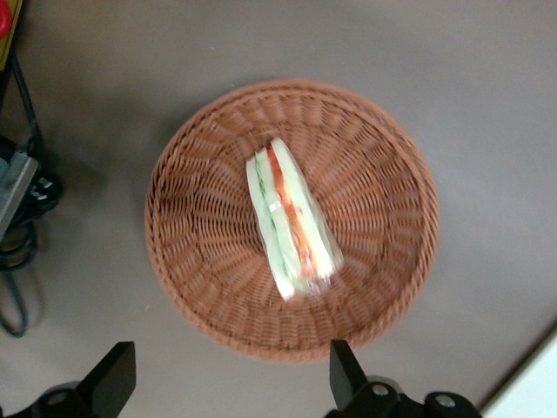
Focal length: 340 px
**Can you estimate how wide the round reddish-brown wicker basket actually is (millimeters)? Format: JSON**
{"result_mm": 292}

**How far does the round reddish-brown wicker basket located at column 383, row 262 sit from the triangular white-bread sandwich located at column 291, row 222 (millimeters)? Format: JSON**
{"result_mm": 148}

